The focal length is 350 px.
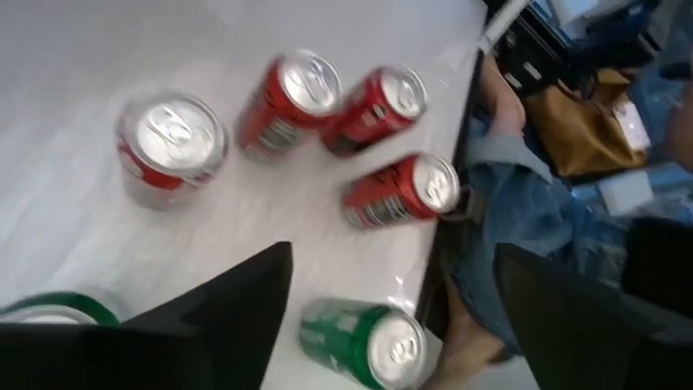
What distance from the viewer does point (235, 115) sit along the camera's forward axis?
362 mm

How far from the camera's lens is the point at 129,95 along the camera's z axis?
0.314m

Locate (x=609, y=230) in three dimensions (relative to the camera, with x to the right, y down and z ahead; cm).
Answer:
(44.4, 5.4, 59.5)

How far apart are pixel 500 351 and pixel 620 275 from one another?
0.739 feet

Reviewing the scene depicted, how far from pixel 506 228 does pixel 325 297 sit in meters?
0.253

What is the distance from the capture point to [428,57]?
0.532 meters

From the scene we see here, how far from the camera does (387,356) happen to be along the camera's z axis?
26.2 centimetres

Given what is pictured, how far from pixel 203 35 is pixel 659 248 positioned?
0.703 meters

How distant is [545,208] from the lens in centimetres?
48.9

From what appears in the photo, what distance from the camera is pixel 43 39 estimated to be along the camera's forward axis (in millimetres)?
288

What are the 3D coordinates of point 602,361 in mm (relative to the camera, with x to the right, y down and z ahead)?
(46, 29, 63)

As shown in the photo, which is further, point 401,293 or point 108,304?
point 401,293

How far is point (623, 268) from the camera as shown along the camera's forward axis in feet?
1.817

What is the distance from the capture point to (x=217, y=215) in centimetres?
33.5

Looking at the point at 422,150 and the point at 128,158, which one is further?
the point at 422,150

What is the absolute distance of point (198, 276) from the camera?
318 mm

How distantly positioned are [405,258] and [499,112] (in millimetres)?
398

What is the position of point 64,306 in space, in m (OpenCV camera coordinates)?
(-0.142, 0.053, 0.173)

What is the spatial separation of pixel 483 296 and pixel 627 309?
446mm

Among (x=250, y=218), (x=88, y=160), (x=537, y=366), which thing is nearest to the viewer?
(x=537, y=366)

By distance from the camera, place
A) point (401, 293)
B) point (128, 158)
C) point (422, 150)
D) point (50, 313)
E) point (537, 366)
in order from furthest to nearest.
point (422, 150)
point (401, 293)
point (128, 158)
point (50, 313)
point (537, 366)

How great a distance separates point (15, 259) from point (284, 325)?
0.721 feet

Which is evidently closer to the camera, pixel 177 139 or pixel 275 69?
pixel 177 139
